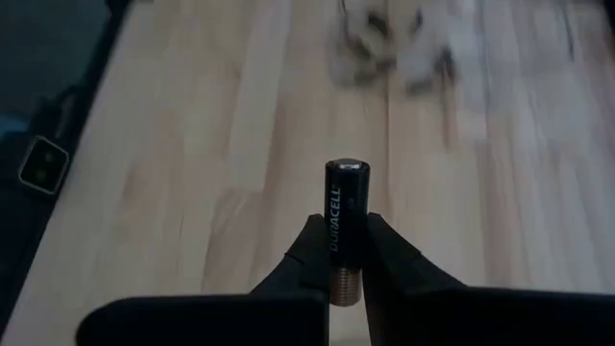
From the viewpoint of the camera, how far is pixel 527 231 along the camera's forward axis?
0.36 meters

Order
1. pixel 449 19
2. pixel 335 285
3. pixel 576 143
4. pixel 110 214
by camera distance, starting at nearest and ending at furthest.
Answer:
pixel 335 285 < pixel 110 214 < pixel 576 143 < pixel 449 19

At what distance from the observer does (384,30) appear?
43.7cm

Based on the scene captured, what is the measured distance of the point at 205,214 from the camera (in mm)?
313

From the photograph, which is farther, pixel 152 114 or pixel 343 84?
pixel 343 84

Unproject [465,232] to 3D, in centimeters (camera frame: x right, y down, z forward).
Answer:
(17.6, 6.5, 35.1)

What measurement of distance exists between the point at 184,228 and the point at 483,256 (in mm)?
321

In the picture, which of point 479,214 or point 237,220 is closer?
point 237,220

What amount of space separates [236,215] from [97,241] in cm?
12.9

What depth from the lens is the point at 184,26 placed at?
38.8 centimetres

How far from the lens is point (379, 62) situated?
0.41m

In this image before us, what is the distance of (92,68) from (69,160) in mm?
112

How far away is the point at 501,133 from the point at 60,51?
536 millimetres

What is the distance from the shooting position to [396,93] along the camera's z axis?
0.40m

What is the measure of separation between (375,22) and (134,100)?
0.33m

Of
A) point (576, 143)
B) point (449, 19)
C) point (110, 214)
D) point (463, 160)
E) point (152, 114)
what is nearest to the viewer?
point (110, 214)

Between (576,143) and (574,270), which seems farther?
(576,143)

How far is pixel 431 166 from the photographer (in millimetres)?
373

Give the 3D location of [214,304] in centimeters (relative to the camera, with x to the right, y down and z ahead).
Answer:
(-1.1, 1.5, 3.5)

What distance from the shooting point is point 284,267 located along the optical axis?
0.225 feet

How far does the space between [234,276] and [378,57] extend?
0.33m

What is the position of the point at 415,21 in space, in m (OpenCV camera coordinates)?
(0.155, -0.222, 0.452)

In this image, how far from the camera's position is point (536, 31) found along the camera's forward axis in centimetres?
48.6
